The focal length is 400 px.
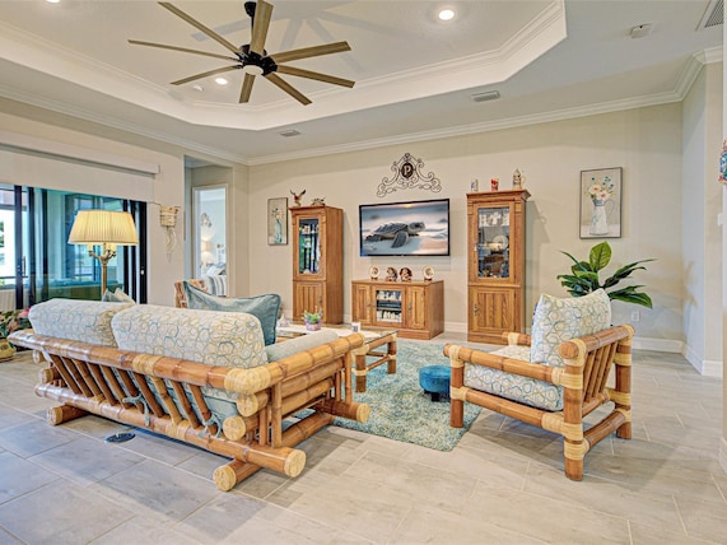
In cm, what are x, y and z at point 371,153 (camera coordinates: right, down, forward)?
(12, -189, 629)

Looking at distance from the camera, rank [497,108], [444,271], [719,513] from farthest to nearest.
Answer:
1. [444,271]
2. [497,108]
3. [719,513]

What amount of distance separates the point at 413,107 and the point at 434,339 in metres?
2.95

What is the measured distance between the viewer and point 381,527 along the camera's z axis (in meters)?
1.61

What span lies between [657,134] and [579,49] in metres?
1.86

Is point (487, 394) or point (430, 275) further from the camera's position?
point (430, 275)

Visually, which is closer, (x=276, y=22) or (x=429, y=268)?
(x=276, y=22)

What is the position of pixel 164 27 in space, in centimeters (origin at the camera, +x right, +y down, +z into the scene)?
(-182, -225, 366)

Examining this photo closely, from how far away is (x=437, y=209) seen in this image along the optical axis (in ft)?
18.7

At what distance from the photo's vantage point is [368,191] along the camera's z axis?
20.7 feet

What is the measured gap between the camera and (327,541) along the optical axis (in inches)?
60.4

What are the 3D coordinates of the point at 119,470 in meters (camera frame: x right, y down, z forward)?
(-1.27, 1.03, 2.08)

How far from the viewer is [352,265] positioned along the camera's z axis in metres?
6.48

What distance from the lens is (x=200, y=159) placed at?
6.61 metres

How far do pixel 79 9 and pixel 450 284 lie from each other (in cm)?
496

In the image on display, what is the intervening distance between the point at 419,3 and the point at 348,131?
260 centimetres

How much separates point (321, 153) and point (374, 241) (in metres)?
1.83

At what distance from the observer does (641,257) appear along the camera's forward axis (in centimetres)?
462

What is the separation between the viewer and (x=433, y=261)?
19.1 feet

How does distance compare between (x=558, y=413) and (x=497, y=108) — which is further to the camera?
(x=497, y=108)

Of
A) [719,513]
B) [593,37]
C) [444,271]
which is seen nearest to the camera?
[719,513]

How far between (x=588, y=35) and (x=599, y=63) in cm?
60

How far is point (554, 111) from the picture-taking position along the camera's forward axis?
496 centimetres
